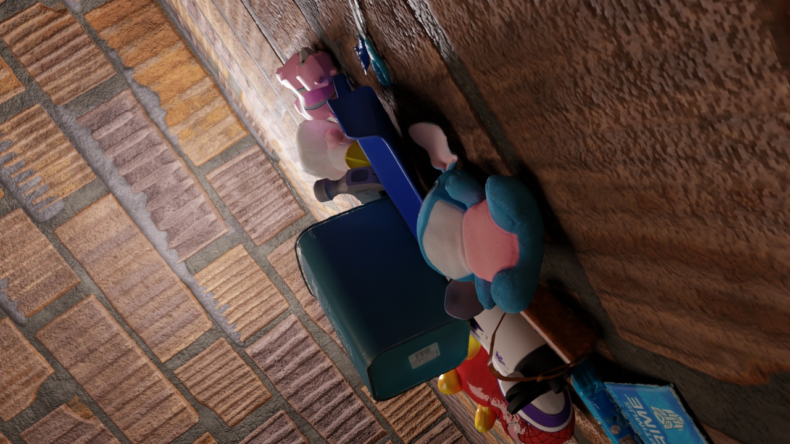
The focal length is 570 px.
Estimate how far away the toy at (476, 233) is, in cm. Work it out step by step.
Edges: (438, 126), (452, 316)
True span: about 19.9 cm
Span in the image = sqrt((452 - 438)^2 + (316 - 126)^2) = 191 px
Distance from the camera = focal length * true span / span in the image = 570 * 19.9 / 191 = 59.4 cm
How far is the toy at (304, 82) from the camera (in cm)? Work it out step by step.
Edges: (306, 47), (306, 119)
True span: about 11.2 cm
Span in the image = 119 - 47 = 72 px
Distance from the camera = focal length * true span / span in the image = 570 * 11.2 / 72 = 88.7 cm
